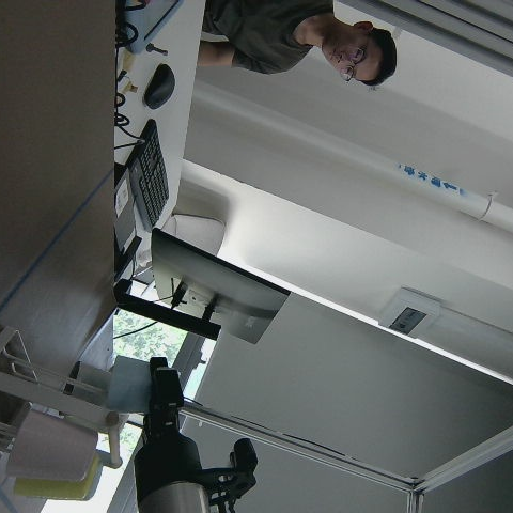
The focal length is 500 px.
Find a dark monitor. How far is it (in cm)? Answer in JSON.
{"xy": [242, 301], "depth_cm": 115.7}
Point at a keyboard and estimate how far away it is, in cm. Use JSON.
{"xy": [144, 162], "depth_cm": 120.2}
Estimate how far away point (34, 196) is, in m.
0.563
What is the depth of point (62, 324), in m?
0.814
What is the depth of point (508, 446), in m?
1.106
